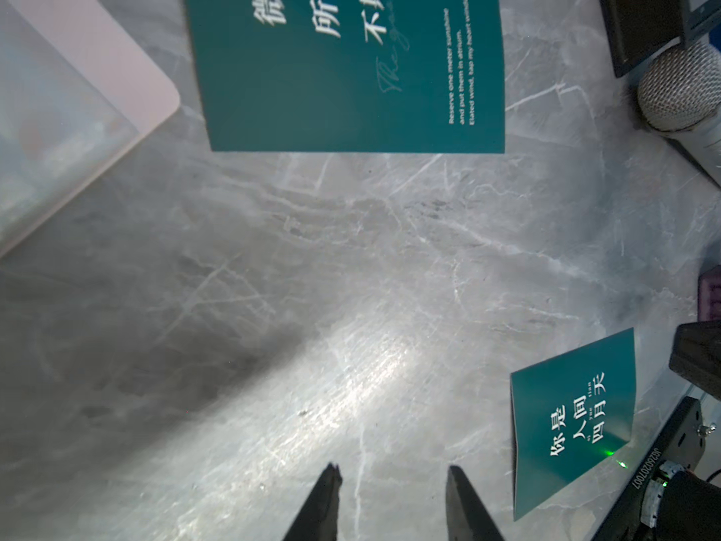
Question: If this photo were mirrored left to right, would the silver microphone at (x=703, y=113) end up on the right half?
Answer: No

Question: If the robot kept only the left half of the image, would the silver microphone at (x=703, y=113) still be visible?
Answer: No

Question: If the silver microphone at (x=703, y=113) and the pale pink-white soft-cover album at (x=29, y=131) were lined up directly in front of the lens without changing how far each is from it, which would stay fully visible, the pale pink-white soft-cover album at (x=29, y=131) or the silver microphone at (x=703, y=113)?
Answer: The pale pink-white soft-cover album

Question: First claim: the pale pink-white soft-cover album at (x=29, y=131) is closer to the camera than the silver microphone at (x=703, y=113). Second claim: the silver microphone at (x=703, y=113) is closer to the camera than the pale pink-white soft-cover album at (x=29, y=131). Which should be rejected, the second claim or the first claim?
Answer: The second claim

